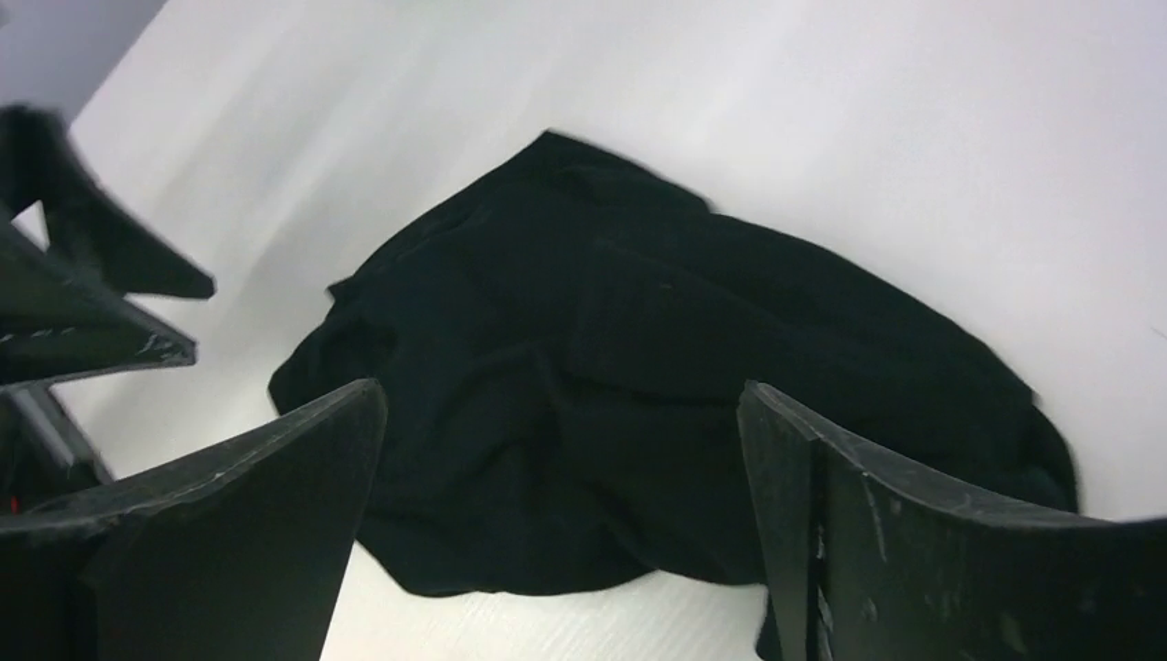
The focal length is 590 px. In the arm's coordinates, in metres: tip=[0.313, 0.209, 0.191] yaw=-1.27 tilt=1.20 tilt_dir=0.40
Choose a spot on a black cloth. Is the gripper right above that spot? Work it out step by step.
Black cloth: pixel (646, 386)
Going straight down, the gripper lands at: (637, 447)
Offset right in the picture ~ 0.006 m
Offset up in the picture ~ 0.024 m
Picture right, in the arm's axes = (cos(yaw), sin(yaw)) = (cos(-1.27), sin(-1.27)) = (0.296, -0.955)
Picture up, in the arm's axes = (-sin(yaw), cos(yaw)) = (0.955, 0.296)
Move = offset right * picture right + offset up * picture up = 0.006 * (0.296, -0.955) + 0.024 * (0.955, 0.296) = (0.025, 0.001) m
Goal = tip + move = (0.313, 0.209) + (0.025, 0.001) = (0.338, 0.210) m
Distance to move = sqrt(0.025**2 + 0.001**2) = 0.025 m
Lined up (within 0.02 m)? 0.025 >= 0.02, so no
